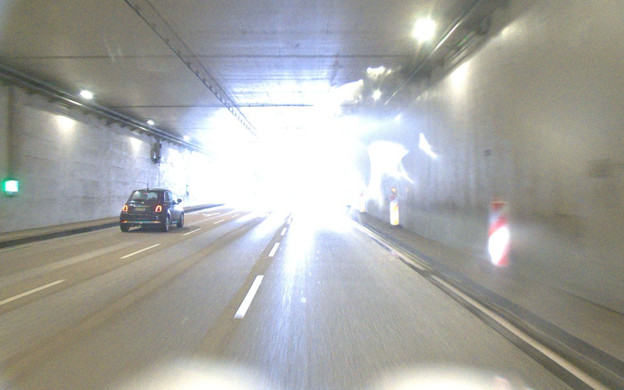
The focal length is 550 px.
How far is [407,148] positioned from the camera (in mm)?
19294

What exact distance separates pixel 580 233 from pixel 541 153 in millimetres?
1578

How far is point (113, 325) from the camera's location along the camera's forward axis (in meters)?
6.16

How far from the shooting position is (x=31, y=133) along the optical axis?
17941mm

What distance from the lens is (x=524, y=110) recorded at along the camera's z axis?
29.4ft

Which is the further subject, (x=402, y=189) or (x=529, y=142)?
(x=402, y=189)

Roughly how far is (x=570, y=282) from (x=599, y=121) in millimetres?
2584

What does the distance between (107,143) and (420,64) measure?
1576 centimetres

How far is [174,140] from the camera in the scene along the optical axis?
3752 cm

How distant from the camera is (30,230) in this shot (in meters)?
17.6

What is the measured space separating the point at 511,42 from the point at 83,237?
14134mm

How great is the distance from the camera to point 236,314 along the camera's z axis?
665 cm

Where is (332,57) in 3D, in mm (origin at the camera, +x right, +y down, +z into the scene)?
(609, -3880, 16102)

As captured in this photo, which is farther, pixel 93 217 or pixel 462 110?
pixel 93 217

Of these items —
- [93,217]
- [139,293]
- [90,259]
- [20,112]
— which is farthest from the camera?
[93,217]

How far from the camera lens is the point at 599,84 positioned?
21.9 ft

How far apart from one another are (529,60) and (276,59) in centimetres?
893

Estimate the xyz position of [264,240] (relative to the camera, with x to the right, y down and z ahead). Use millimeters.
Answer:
(-1377, 1254, 15963)

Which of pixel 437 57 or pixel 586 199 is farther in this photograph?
pixel 437 57

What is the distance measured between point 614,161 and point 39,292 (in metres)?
8.05

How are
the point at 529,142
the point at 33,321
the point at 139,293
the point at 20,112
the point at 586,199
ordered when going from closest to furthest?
the point at 33,321
the point at 586,199
the point at 139,293
the point at 529,142
the point at 20,112

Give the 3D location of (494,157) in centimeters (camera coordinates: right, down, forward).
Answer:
(352, -68, 1044)

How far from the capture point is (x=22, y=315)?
22.2ft
